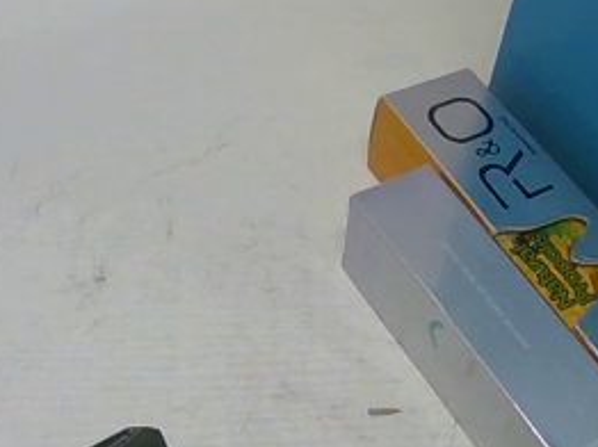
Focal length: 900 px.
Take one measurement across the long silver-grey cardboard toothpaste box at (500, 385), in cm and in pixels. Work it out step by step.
Real size ~ 5.3 cm
Endpoints: (456, 418), (570, 333)
Apparent size = sqrt((570 - 456)**2 + (418 - 333)**2) = 142 px
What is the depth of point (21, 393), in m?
0.320
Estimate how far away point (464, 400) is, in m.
0.328
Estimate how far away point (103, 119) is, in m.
0.396
